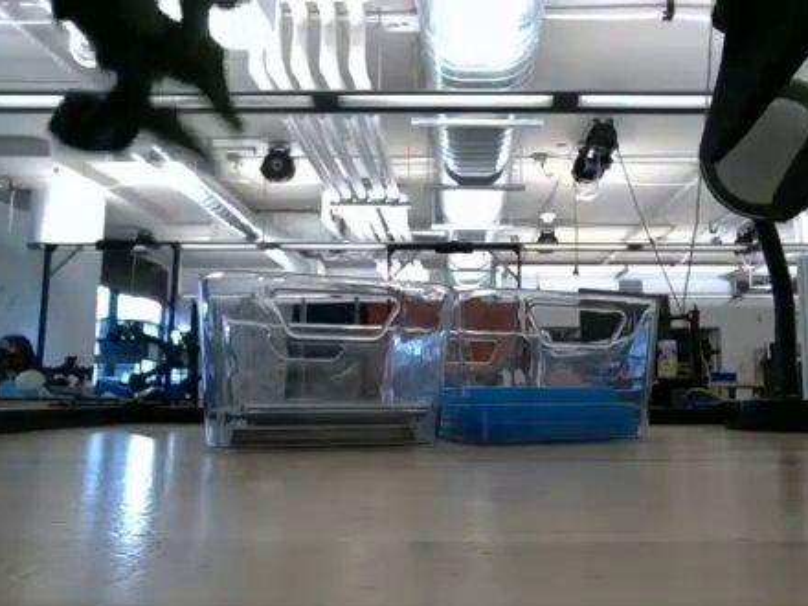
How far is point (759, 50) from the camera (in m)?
0.242
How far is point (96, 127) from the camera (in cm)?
47.6
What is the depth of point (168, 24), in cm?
47.2
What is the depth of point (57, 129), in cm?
45.4
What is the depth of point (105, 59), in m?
0.435
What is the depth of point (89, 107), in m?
0.460
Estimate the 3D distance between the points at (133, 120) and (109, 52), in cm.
4.7
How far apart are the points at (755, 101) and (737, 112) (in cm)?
0.7
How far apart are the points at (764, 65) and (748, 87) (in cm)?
0.9
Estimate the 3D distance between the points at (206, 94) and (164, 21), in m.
0.086
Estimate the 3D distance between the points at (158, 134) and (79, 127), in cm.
5.8
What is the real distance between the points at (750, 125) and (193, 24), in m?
0.398
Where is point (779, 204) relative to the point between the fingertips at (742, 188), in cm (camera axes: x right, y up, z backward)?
2.0, -0.6, -0.8
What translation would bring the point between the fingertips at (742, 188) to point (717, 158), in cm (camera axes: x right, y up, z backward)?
-1.8, 0.9, 1.5
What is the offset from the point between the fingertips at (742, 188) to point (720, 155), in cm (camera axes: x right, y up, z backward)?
-1.7, 1.0, 1.6
